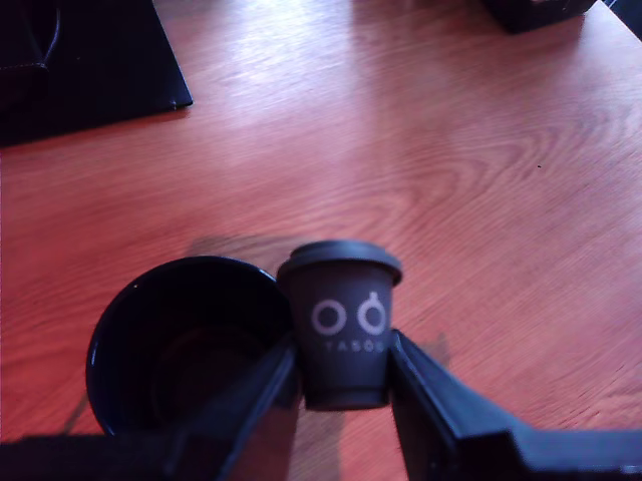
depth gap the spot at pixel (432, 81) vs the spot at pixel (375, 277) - 288 mm.
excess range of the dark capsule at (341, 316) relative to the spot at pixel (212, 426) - 29 mm.
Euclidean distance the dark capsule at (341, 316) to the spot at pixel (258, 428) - 34 mm.
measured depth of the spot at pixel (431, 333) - 300 mm.
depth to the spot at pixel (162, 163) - 323 mm.
